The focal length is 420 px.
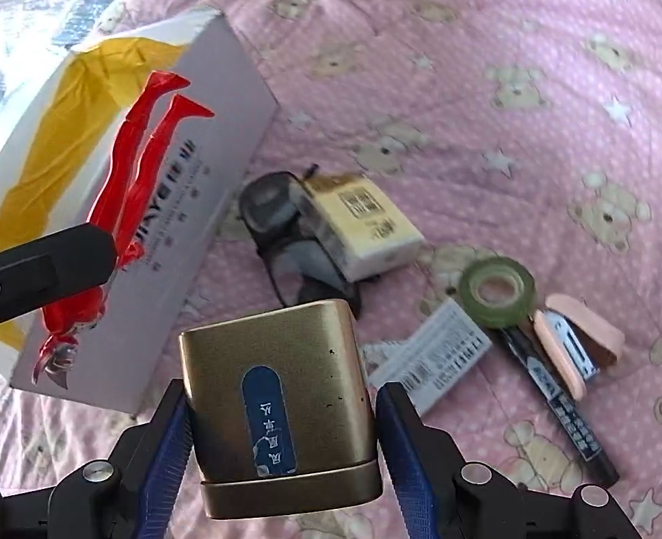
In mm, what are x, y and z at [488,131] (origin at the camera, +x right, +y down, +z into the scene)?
(126, -108, 304)

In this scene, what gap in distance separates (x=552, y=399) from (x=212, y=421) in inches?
7.76

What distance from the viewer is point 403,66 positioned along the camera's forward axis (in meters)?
0.356

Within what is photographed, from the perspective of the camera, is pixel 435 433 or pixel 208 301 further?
pixel 208 301

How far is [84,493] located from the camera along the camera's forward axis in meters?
0.062

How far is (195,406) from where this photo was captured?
0.334 feet

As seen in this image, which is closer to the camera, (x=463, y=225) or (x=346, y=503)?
(x=346, y=503)

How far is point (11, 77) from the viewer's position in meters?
0.732

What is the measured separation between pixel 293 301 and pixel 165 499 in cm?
21.6

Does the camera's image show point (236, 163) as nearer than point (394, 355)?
No

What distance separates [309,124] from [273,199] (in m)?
0.081

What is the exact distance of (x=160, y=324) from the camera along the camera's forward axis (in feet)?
0.989

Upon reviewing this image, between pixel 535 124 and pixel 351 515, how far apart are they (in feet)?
1.017

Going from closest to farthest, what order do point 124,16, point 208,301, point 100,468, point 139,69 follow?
1. point 100,468
2. point 208,301
3. point 139,69
4. point 124,16

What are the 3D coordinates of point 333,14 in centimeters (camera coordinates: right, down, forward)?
(1.0, -28.4, 40.9)

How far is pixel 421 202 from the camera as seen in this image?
0.298 meters

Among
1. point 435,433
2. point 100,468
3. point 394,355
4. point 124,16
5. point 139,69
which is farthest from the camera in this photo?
point 124,16

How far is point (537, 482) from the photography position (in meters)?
0.202

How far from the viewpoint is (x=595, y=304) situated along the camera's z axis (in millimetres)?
232

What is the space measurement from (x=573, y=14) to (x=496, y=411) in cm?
37.2

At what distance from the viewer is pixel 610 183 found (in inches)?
10.14

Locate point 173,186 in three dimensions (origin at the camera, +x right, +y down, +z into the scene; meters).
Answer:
(-0.111, -0.060, 0.281)

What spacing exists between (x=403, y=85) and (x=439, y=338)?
0.759ft
